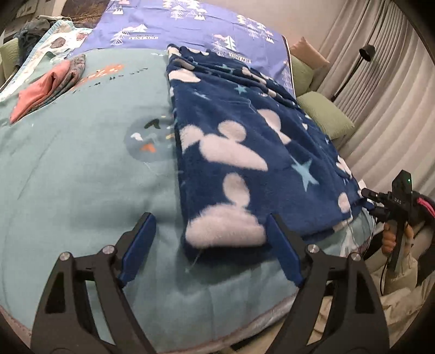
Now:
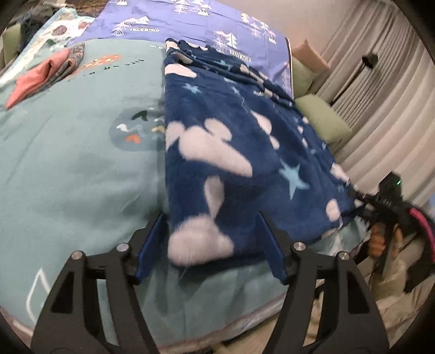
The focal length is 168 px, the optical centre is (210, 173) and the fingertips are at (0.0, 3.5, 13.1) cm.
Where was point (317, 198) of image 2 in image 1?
[329, 191]
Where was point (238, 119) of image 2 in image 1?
[247, 120]
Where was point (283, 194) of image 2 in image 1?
[298, 188]
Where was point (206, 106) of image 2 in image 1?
[214, 109]
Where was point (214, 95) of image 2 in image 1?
[220, 99]
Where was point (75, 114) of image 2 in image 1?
[85, 126]
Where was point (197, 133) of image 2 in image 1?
[210, 138]
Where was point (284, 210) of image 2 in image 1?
[300, 202]
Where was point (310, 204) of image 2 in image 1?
[323, 197]
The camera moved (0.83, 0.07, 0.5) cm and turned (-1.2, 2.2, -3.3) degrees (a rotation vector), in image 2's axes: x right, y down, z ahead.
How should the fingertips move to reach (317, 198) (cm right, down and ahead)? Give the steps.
Same point in image 1: (329, 191)
Lens distortion: too large to triangulate
Depth by eye ~ 17.1 cm
Right of the camera ~ 12.9 cm
Down from the camera ~ 3.1 cm
From the fingertips = (right, down, depth) - fingertips = (12.9, 3.1, 17.1) - (0.0, 3.5, 13.1) = (12.9, -0.4, 4.0) cm
Is that point where the fingertips would close? no
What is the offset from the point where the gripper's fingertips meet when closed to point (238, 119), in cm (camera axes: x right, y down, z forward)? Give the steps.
Same point in image 1: (247, 120)
Lens distortion: small
Corrected for the turn = (247, 120) rotated by (1.2, -2.2, 3.3) degrees = (244, 119)
Shift in x = 244 - 238 = 6 px, too small to triangulate
Depth by eye ~ 18.0 cm
Right of the camera ~ 3.1 cm
Down from the camera ~ -5.9 cm
From the fingertips = (right, down, depth) - fingertips = (3.1, -5.9, 18.0) - (0.0, 3.5, 13.1) = (3.1, -9.4, 4.9) cm
Is that point where the fingertips would close? no
